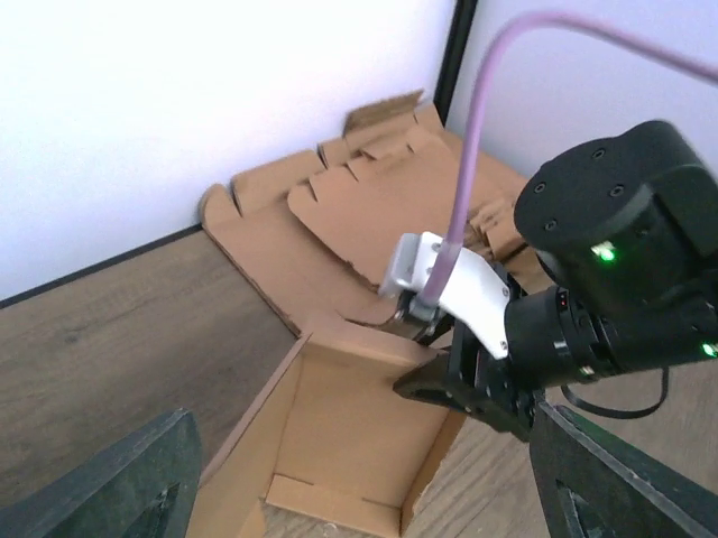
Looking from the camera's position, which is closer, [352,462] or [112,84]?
[352,462]

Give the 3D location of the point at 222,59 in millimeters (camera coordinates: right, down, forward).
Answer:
(-181, -274, 560)

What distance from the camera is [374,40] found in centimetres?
71.7

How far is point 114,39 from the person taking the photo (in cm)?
46.5

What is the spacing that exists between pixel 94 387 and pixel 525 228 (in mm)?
487

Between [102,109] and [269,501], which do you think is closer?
[269,501]

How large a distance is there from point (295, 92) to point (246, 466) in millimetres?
561

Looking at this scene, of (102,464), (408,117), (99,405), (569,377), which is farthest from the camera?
(408,117)

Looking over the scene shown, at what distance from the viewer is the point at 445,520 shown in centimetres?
42.5

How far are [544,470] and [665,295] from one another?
5.26 inches

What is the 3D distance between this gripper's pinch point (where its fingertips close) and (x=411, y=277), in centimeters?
15.1

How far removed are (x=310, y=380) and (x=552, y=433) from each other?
0.27 m

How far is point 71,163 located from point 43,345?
216 millimetres

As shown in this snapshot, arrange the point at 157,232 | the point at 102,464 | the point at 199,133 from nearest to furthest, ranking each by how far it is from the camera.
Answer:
the point at 102,464 → the point at 199,133 → the point at 157,232

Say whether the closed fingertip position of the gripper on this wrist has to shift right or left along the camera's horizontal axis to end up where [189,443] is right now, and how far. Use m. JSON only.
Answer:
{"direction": "left", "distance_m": 0.037}

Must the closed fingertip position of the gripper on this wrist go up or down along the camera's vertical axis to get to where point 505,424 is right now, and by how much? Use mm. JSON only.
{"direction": "down", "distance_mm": 53}

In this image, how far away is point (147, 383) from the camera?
1.601ft

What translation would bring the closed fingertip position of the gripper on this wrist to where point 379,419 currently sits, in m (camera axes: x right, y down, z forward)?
(0.012, 0.083, 0.257)

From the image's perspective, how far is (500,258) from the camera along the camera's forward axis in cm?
66.8

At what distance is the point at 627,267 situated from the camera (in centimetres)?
17.3

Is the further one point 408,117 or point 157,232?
point 408,117

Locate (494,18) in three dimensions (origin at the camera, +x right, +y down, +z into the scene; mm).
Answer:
(234, -456, 779)

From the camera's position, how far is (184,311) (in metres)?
0.56

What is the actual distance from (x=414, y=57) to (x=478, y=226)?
0.37m

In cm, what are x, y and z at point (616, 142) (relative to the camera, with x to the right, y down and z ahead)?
(10.5, -5.4, 18.0)

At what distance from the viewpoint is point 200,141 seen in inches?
24.05

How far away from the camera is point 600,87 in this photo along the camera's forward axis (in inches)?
27.38
